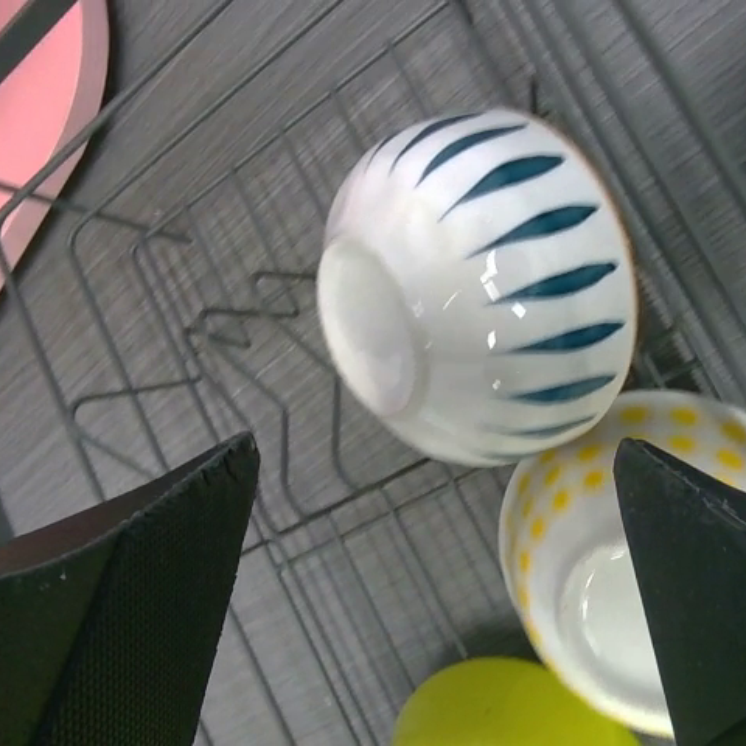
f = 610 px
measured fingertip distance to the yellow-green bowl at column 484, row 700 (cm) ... 12.5
